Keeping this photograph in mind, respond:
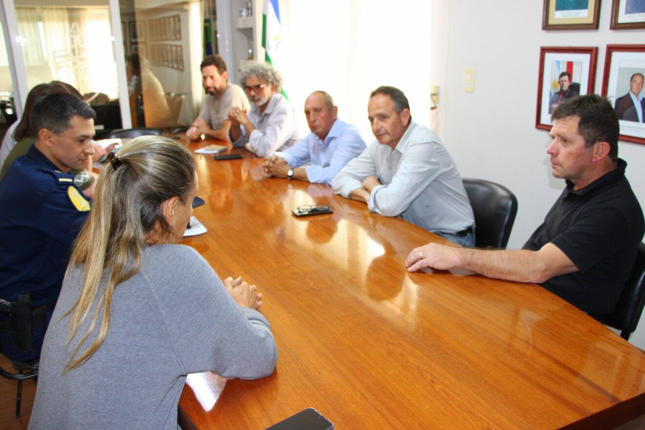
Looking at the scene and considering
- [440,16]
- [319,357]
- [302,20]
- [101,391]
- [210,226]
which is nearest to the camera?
[101,391]

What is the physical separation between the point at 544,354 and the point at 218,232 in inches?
55.4

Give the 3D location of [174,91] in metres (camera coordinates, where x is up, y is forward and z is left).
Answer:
(1.44, 6.25, 1.73)

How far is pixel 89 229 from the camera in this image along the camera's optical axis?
116 cm

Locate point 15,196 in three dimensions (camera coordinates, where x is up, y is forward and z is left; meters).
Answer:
(0.07, 1.94, 1.11)

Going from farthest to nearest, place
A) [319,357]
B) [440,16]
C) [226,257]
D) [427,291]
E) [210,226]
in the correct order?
[440,16], [210,226], [226,257], [427,291], [319,357]

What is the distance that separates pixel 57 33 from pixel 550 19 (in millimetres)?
4805

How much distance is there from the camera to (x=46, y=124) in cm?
213

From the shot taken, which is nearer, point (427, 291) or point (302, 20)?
point (427, 291)

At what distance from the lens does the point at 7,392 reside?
2613 mm

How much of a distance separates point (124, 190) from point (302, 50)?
4.33 meters

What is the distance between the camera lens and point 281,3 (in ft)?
17.7

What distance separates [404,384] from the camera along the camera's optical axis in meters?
1.24

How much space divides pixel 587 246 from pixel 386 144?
1.26 metres

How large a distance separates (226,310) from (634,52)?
2.37 metres

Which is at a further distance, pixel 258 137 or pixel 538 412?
pixel 258 137

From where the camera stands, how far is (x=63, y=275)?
203 cm

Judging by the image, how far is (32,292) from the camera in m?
1.97

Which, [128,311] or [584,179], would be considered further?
[584,179]

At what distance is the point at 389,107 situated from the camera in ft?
8.73

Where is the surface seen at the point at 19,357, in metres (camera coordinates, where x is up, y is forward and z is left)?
(-0.52, 1.96, 1.11)

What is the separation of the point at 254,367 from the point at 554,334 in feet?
2.63

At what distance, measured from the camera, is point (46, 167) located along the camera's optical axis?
6.79ft
